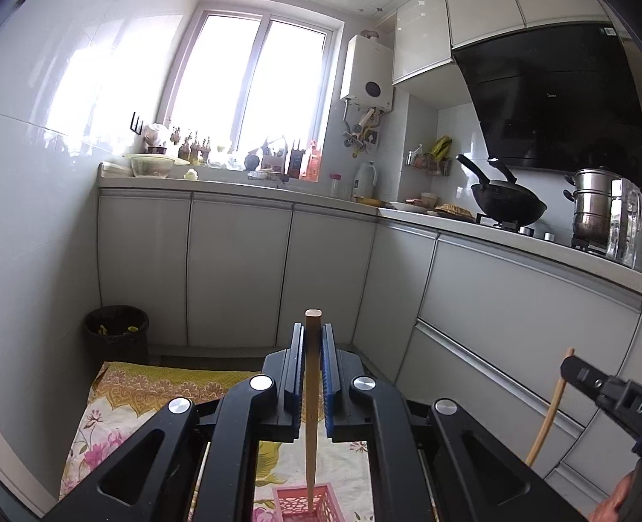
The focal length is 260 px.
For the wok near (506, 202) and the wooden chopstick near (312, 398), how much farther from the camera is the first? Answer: 629 mm
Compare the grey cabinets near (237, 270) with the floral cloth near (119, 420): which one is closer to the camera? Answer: the floral cloth
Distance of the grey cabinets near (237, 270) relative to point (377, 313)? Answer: 630 mm
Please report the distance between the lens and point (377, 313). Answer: 1146 mm
